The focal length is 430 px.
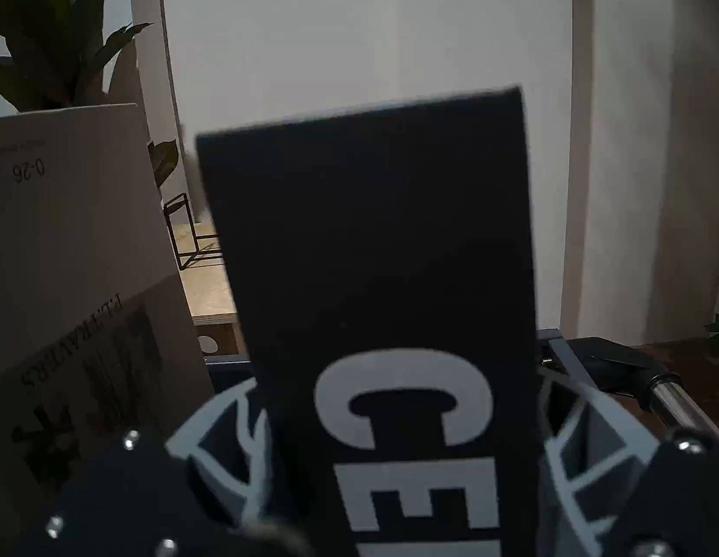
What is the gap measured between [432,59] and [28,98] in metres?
1.12

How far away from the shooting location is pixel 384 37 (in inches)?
50.06

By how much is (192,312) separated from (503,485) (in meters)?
0.70

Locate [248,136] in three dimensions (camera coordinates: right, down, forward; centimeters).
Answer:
(-1.7, -2.1, 6.3)

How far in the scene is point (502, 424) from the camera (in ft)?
0.25

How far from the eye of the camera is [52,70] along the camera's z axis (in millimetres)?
1026

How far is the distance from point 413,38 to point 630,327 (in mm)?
1425

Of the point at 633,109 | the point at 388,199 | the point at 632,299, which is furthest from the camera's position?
the point at 632,299

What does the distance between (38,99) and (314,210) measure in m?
1.42

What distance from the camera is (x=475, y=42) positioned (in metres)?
1.10

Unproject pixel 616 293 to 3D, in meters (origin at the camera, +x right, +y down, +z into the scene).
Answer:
(1.025, 0.071, 1.566)

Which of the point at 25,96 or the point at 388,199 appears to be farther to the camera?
the point at 25,96

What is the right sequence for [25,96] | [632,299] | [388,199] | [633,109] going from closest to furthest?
[388,199], [25,96], [633,109], [632,299]

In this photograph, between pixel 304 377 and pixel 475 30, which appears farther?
pixel 475 30

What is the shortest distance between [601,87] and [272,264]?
5.272 feet

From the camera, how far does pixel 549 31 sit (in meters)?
1.07

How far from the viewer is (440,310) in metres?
0.07

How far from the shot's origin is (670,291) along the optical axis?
1544mm

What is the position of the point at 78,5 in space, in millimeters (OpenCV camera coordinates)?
(-752, -692, 979)

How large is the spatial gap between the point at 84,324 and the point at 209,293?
65.6 cm

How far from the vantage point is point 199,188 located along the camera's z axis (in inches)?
60.43

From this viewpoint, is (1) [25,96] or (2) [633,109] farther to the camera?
(2) [633,109]

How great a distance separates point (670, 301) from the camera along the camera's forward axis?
61.49 inches
